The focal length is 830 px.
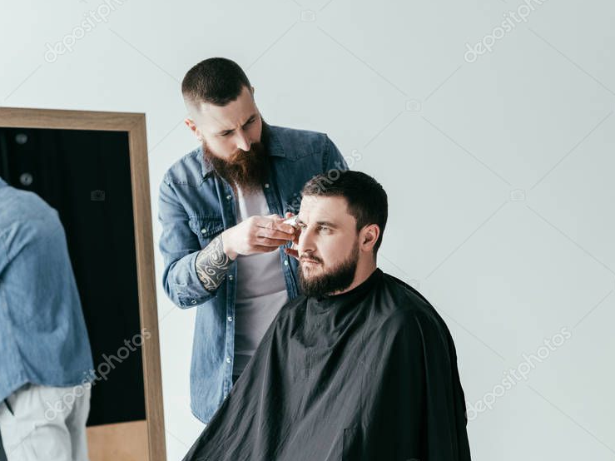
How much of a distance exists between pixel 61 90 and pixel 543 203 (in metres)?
1.90

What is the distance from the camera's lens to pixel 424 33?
3.21 metres

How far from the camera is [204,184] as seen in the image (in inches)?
106

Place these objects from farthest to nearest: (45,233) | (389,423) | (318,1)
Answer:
(318,1) > (45,233) > (389,423)

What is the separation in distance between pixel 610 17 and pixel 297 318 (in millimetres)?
1899

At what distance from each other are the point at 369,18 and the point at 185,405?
1.56 meters

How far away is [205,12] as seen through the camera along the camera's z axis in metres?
2.90

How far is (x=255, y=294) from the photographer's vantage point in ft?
8.83

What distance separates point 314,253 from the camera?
93.6 inches

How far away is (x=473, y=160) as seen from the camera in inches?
129

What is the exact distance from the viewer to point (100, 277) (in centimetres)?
262

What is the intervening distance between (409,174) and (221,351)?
103cm

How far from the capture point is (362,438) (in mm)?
2121

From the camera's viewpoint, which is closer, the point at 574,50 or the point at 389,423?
the point at 389,423

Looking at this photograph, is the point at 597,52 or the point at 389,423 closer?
the point at 389,423

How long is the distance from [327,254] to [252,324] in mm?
463

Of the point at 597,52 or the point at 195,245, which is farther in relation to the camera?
the point at 597,52

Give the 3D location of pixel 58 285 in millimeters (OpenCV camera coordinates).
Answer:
(-773, 172, 2552)

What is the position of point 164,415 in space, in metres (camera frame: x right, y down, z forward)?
(-0.48, 0.62, 2.76)

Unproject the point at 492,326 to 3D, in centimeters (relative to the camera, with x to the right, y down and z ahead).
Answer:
(72, 38, 330)

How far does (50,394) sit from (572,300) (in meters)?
2.06

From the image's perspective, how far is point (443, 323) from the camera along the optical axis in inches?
93.2

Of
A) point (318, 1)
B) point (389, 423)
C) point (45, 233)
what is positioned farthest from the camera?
point (318, 1)
